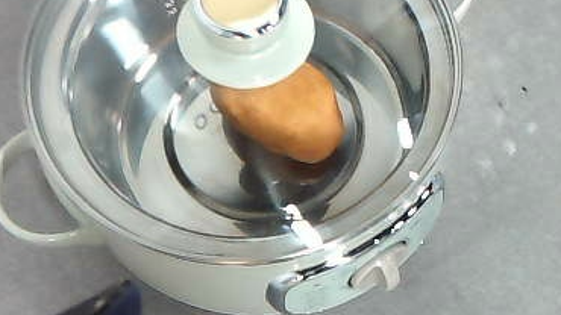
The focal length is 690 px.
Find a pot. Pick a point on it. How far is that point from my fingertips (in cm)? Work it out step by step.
Where the fingertips would meet: at (371, 298), depth ≈ 13.3 cm
Pot: at (214, 253), depth ≈ 34.5 cm
Ahead = object depth - fingertip depth = 34.5 - 13.3 = 21.2 cm
Right of the fingertips ≈ -7.9 cm
Down from the fingertips ≈ 2.0 cm
Straight-line distance = √(ahead² + right² + down²) = √(21.2² + (-7.9)² + 2.0²) = 22.7 cm
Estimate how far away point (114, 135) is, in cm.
41.6
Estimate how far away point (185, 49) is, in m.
0.350
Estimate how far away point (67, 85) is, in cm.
39.2
